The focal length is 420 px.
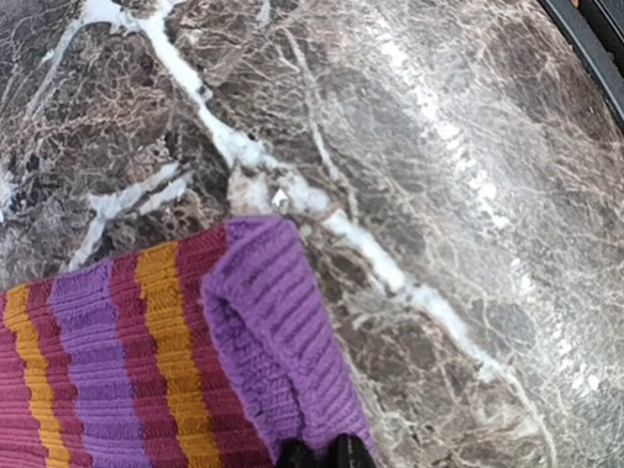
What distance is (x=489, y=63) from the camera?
0.10 meters

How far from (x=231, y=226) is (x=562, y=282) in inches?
3.27

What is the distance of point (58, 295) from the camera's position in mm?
103

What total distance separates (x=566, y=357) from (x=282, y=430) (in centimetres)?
7.4

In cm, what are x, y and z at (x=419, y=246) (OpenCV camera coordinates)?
(2.6, 0.3, 9.9)

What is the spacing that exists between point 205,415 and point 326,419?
0.03 metres

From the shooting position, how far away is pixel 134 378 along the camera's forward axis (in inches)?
3.93

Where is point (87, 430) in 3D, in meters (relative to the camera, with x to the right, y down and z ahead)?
(-0.065, 0.056, 0.101)

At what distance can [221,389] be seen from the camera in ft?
0.31

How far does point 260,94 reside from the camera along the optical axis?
0.10 metres

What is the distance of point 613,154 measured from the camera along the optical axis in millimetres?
93

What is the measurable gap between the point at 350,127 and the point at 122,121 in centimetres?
6.3

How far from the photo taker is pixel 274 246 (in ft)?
0.31

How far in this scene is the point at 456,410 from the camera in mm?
97

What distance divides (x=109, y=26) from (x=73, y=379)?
0.10 meters

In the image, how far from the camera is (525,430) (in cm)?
9.4

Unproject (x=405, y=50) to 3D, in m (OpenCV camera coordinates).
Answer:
(0.024, -0.047, 0.100)

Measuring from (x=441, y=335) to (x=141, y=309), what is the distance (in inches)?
2.92
